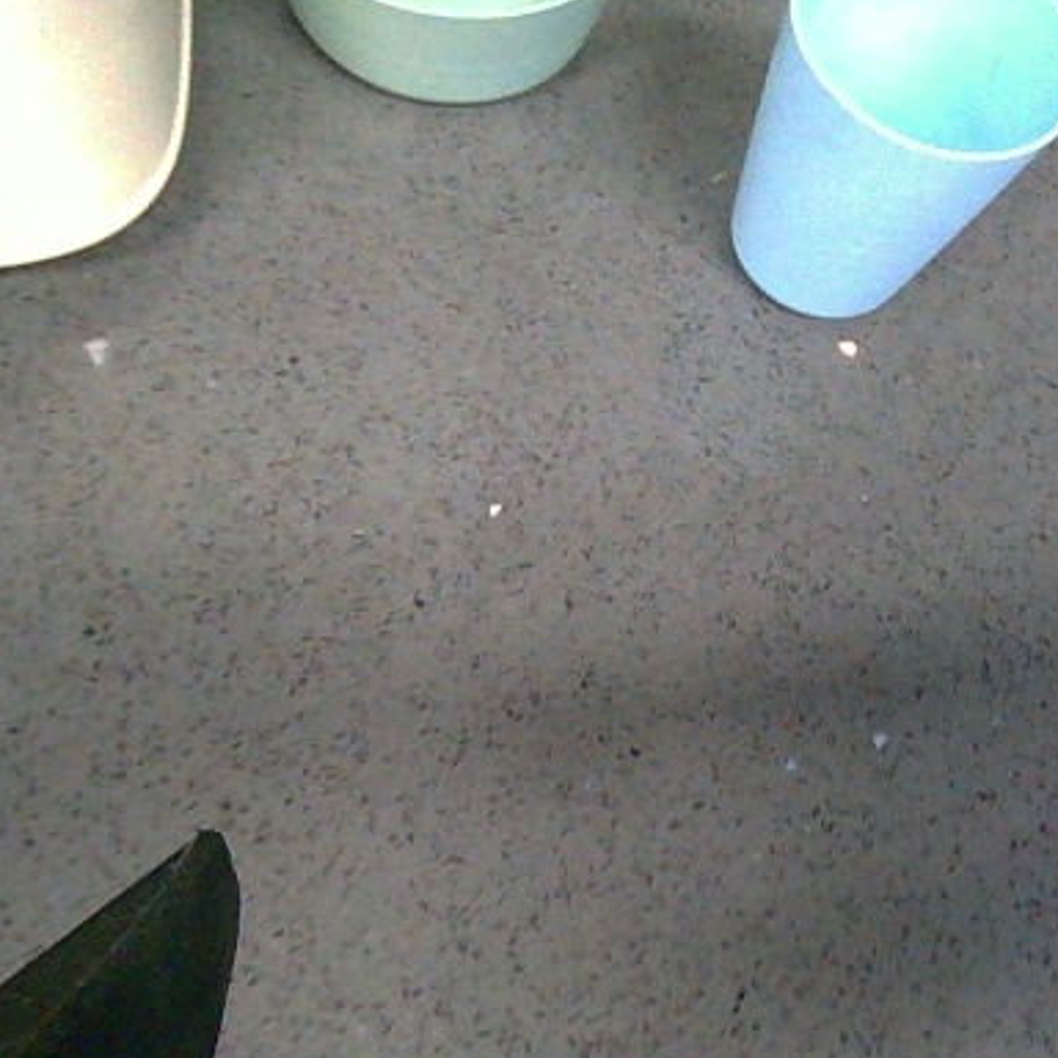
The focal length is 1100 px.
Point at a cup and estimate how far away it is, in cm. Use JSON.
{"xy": [918, 84], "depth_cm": 30.8}
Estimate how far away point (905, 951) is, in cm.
27.7
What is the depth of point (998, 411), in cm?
33.8
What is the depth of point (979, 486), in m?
0.33
